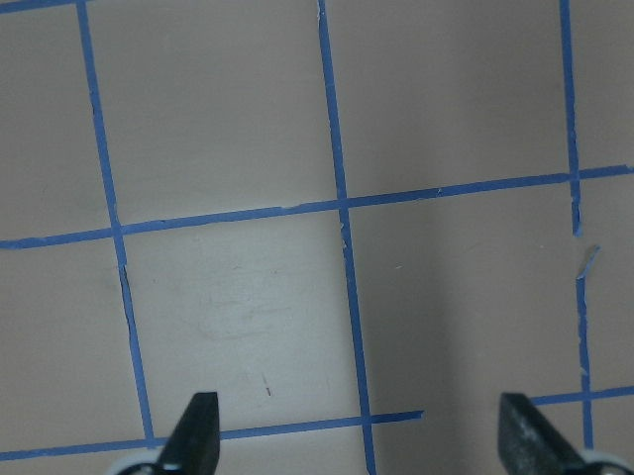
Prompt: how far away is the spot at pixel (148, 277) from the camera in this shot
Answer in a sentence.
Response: The spot at pixel (148, 277) lies at roughly 19.5in from the camera.

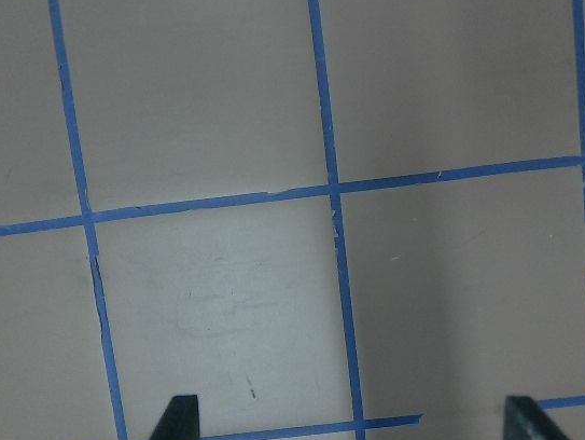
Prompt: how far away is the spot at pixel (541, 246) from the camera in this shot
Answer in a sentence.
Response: The spot at pixel (541, 246) lies at roughly 18.8in from the camera.

